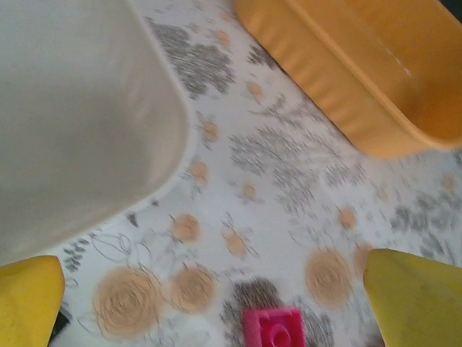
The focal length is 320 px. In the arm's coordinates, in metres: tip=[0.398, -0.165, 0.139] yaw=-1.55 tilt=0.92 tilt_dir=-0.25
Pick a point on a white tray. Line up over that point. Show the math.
White tray: at (43, 104)
Spot straight below the gripper: (150, 283)
Error right in the picture ≈ -0.082 m
Error up in the picture ≈ 0.113 m
Picture right, in the arm's axes = (cos(yaw), sin(yaw)) = (cos(-1.55), sin(-1.55)) = (0.021, -1.000)
Picture up, in the arm's axes = (-sin(yaw), cos(yaw)) = (1.000, 0.021)
Move = error right × picture right + error up × picture up = -0.082 × (0.021, -1.000) + 0.113 × (1.000, 0.021) = (0.111, 0.084) m
Target = tip + move = (0.398, -0.165) + (0.111, 0.084) = (0.509, -0.081) m
Length of the move = √(0.111² + 0.084²) = 0.139 m
Lined up already (within 0.02 m)? 0.139 ≥ 0.02, so no
